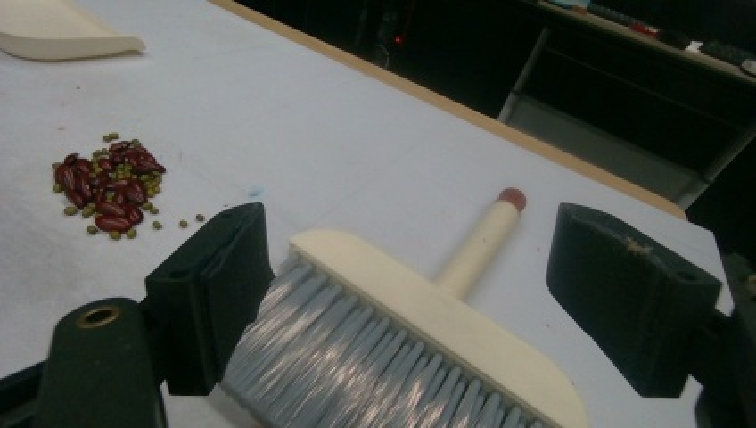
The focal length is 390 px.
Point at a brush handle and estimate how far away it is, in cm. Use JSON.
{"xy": [462, 271], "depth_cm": 23.8}
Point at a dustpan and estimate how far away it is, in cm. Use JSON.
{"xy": [32, 40], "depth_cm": 30.5}
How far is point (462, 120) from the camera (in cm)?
44.3
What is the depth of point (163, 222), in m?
0.219
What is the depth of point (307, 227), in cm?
24.5
